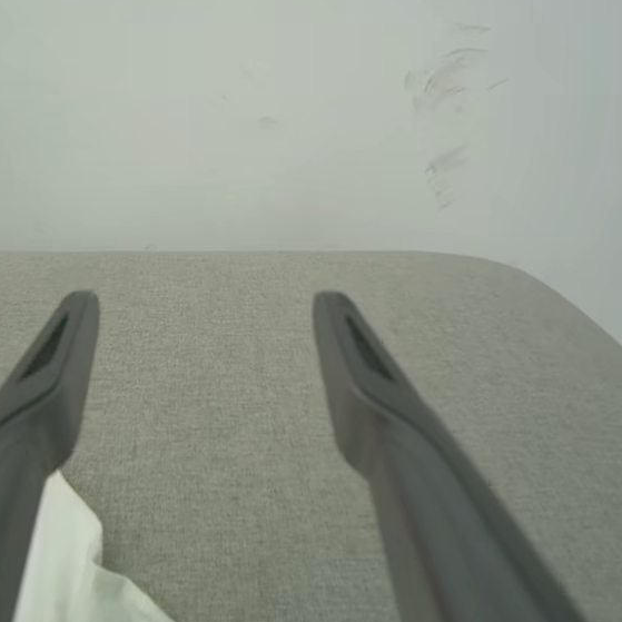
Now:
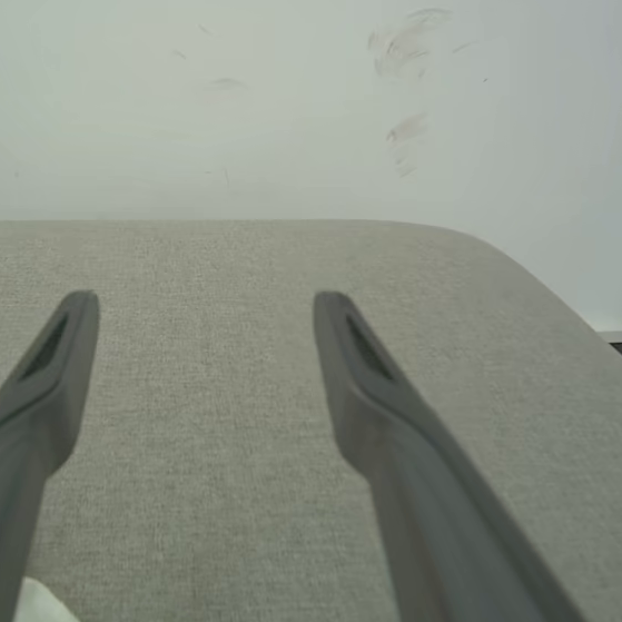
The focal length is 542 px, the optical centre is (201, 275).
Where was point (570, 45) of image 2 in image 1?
[606, 79]
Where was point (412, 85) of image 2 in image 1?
[449, 120]
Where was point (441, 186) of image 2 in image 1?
[480, 217]
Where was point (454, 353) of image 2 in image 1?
[497, 379]
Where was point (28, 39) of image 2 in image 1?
[86, 84]
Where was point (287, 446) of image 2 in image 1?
[340, 464]
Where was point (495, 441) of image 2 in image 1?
[539, 463]
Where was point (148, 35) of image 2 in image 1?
[196, 78]
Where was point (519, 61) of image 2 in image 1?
[555, 96]
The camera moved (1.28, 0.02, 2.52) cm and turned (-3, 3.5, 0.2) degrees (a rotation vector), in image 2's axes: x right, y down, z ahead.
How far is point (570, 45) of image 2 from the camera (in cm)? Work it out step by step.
Same point in image 1: (606, 79)
Lens distortion: too large to triangulate
Depth by eye ~ 58.4 cm
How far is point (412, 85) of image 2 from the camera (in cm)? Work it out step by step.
Same point in image 1: (449, 120)
Lens distortion: small
With the camera's turn undone = (449, 120) rotated by (3, -3.5, -0.2) degrees = (413, 92)
Shift in y = 92 - 85 = 7 px, too small to triangulate
Depth by eye ~ 59.0 cm
